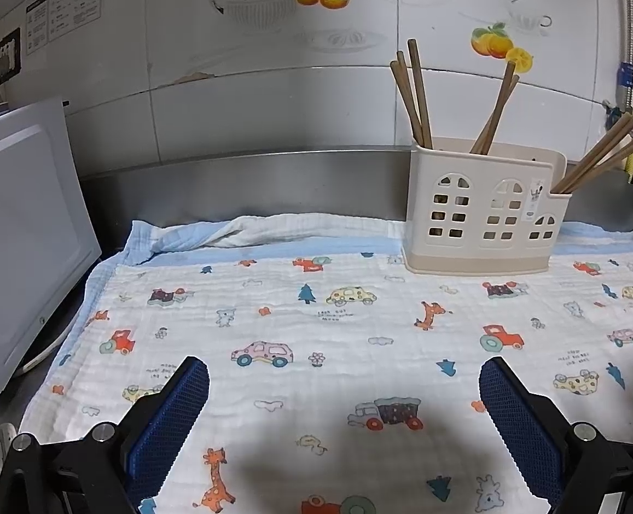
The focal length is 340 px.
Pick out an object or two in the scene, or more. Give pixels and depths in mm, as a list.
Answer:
- printed cloth (341, 327): 301 mm

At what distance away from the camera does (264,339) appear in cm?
29.5

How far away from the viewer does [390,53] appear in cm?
35.7

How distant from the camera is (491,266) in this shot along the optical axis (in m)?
0.347

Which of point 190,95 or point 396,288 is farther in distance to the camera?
point 190,95

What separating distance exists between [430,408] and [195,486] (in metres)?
0.178

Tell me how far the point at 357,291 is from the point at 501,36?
388 mm

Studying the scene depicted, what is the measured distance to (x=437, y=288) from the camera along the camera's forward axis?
0.339 meters

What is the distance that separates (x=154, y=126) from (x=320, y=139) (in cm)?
23.5

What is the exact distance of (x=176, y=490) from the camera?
0.171 m

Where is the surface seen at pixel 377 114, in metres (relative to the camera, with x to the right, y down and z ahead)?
(0.075, -0.184, 0.401)

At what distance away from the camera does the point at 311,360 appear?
272mm

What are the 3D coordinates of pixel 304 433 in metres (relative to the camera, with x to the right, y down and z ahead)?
(-0.010, 0.123, 0.212)

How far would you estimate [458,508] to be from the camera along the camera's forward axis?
151mm

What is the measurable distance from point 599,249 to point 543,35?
1.103 ft

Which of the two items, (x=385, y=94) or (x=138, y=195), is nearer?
(x=385, y=94)

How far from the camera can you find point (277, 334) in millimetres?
299

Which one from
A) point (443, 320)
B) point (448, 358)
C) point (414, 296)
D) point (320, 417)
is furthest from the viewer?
point (414, 296)
